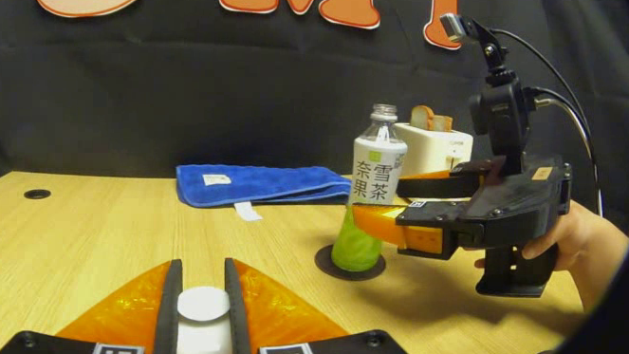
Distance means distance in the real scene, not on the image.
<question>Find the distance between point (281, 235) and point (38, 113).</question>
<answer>around 22.9 inches</answer>
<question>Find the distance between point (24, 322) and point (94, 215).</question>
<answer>around 11.2 inches</answer>
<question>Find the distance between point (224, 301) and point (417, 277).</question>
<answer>around 12.9 inches</answer>
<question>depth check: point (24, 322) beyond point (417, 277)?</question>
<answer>no</answer>
